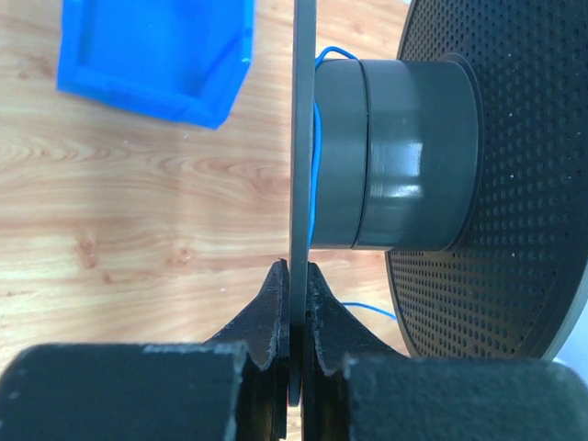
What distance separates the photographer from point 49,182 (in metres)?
0.367

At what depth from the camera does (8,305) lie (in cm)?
33.6

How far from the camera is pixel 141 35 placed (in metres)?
0.432

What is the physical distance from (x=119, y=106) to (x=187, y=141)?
79 millimetres

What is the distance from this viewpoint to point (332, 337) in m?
0.081

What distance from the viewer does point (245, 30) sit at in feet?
1.221

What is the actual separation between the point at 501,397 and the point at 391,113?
12.5cm

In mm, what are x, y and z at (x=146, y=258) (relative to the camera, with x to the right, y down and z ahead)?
(-148, 38, 401)

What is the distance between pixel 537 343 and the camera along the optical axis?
0.330ft

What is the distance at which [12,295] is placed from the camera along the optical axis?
0.338 metres

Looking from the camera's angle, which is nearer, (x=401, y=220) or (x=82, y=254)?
(x=401, y=220)

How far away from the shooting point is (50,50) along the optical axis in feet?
1.269

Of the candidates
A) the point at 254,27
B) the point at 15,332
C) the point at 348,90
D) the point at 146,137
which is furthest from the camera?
the point at 254,27

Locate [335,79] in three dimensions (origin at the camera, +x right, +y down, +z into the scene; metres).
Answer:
(0.016, -0.053, 0.151)

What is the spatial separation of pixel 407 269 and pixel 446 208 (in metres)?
0.058

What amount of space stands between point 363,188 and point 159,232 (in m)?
0.313

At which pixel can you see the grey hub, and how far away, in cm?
(400, 156), 14.2 cm

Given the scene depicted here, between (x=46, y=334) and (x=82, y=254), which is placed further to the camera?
(x=82, y=254)
